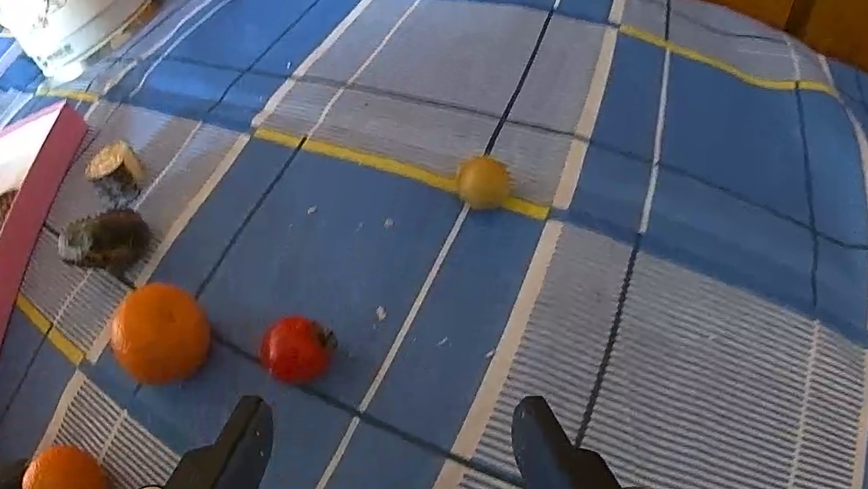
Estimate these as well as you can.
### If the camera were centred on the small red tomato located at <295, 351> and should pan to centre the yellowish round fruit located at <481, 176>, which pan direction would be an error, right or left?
Left.

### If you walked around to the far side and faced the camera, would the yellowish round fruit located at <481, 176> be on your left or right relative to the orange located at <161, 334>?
Left.

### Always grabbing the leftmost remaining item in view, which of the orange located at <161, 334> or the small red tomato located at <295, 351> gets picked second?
The small red tomato.

